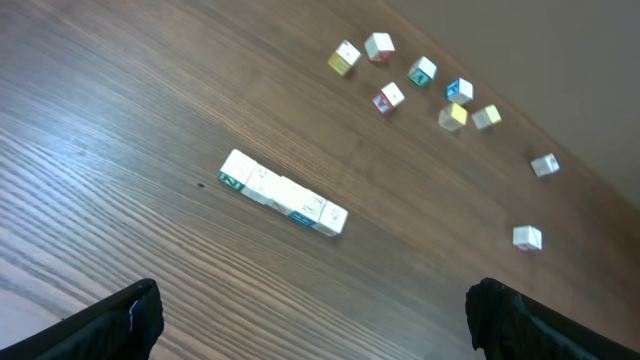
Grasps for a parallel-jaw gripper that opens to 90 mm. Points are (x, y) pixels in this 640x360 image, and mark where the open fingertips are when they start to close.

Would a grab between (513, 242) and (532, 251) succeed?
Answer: Yes

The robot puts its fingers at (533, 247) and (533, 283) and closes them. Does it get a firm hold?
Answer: No

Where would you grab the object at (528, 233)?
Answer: [[518, 250], [520, 225]]

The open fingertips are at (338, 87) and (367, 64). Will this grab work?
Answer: No

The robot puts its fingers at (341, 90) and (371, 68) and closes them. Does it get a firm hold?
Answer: No

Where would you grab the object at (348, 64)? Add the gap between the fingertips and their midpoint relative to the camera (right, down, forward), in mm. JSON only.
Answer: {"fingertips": [[328, 49], [355, 73]], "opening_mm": 52, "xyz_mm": [30, -176, 478]}

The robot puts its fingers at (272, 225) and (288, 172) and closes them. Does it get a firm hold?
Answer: Yes

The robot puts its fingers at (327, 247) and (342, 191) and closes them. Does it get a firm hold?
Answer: No

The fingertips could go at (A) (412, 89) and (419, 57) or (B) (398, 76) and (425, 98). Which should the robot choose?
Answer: A

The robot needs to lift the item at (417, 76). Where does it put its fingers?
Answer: [[406, 64], [429, 83]]

